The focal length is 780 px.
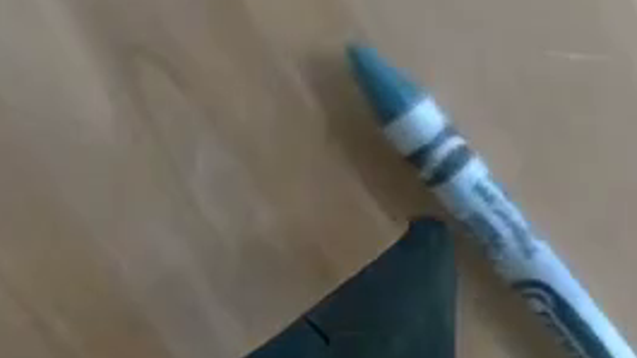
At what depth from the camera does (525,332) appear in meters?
0.13

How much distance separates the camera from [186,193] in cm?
12.5

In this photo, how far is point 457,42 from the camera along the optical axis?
0.379ft

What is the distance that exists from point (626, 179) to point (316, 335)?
6.8 centimetres

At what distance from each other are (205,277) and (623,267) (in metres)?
0.07

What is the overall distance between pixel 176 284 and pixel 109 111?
0.03 metres

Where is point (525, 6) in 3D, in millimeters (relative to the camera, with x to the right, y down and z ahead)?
(31, -26, 113)

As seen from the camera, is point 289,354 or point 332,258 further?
point 332,258

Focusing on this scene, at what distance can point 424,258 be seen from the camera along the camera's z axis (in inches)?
3.54

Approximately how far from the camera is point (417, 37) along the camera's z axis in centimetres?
11.6

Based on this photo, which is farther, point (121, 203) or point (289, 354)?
point (121, 203)

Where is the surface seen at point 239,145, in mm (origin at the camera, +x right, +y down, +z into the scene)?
(-11, -5, 122)

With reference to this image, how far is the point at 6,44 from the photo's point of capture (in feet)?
0.40

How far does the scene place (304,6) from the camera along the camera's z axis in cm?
11.6

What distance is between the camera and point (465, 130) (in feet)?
0.39

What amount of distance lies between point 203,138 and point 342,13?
0.03 meters
